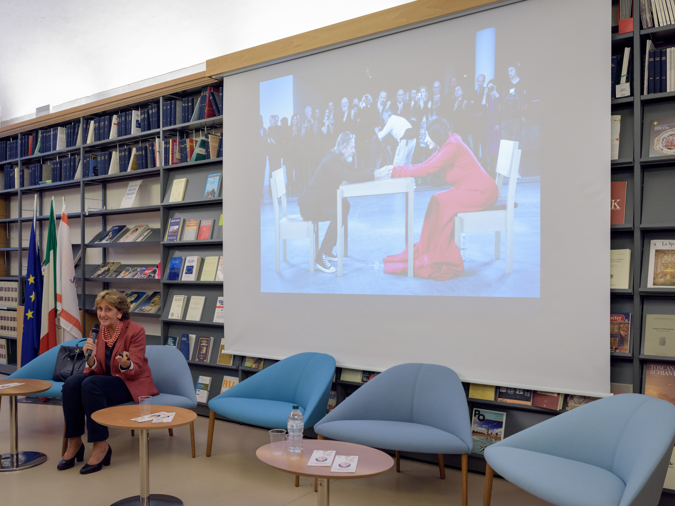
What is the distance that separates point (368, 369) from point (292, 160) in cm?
174

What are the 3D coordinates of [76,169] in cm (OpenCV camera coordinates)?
(-296, -95, 570)

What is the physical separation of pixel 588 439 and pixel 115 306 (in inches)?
116

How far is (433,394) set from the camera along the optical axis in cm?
309

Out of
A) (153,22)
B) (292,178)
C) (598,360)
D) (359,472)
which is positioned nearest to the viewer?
(359,472)

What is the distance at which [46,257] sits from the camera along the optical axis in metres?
5.38

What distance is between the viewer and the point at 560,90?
2974mm

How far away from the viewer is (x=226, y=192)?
438 cm

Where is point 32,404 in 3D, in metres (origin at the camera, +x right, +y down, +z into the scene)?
(-2.92, 1.46, 4.82)

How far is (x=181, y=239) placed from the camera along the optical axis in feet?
15.6

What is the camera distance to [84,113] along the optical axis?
5.53 metres

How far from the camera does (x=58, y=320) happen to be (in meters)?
5.34

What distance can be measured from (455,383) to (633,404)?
0.96 metres

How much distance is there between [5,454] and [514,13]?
4.41 meters

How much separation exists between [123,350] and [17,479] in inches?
36.9

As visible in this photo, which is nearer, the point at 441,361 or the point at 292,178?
the point at 441,361

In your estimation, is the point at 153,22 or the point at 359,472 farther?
the point at 153,22

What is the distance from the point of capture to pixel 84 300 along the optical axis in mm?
5507

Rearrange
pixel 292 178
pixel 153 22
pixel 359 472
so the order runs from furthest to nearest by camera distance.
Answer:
pixel 153 22 → pixel 292 178 → pixel 359 472

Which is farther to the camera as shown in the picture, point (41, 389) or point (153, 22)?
point (153, 22)

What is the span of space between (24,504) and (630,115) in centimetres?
405

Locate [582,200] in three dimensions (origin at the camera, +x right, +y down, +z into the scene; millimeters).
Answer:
(1419, -305, 2895)

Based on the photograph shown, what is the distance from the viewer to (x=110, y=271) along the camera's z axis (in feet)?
17.7
